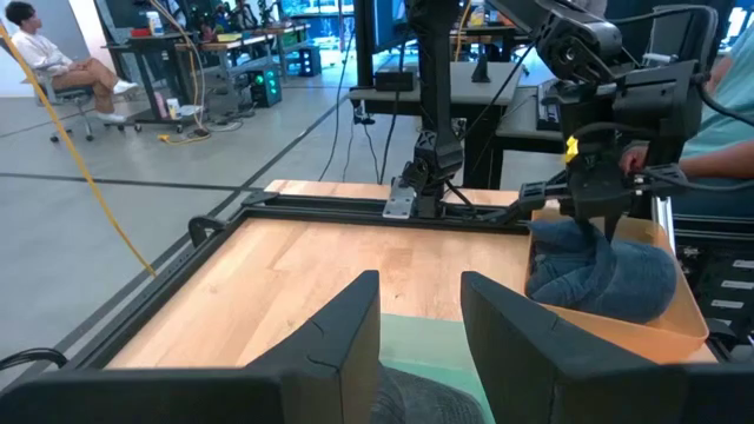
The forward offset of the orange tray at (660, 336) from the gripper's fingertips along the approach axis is 9 inches.
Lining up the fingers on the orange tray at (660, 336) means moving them 11 inches to the right and 8 inches down.
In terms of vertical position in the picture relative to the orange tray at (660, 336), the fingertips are further up.
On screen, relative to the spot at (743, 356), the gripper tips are higher.
